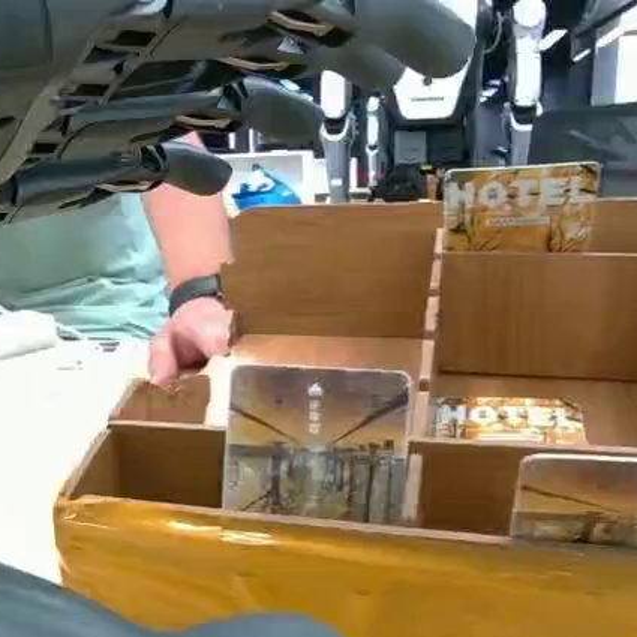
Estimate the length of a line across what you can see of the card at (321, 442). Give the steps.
Actual size ~ 5.6 cm
Edge pixels: (227, 436), (405, 448)
Size in pixels = sqrt((405 - 227)**2 + (448 - 436)**2) = 178 px
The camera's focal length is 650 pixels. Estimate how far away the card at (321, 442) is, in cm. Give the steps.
Distance = focal length * actual size / size in pixels = 650 * 5.6 / 178 = 20.4 cm
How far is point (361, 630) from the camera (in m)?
0.18
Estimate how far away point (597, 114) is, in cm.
136.2
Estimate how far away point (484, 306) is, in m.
0.27
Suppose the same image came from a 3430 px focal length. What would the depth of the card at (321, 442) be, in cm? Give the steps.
Distance = focal length * actual size / size in pixels = 3430 * 5.6 / 178 = 107.9 cm
